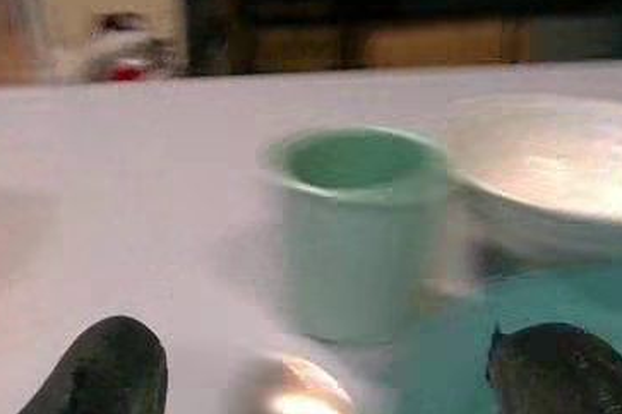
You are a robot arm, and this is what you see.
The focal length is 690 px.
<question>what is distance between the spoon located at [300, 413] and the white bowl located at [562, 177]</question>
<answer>~23cm</answer>
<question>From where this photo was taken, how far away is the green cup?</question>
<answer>About 30cm.</answer>
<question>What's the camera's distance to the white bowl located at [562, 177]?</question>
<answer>I'd say 40cm.</answer>
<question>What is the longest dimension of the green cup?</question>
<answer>I'd guess 10cm.</answer>
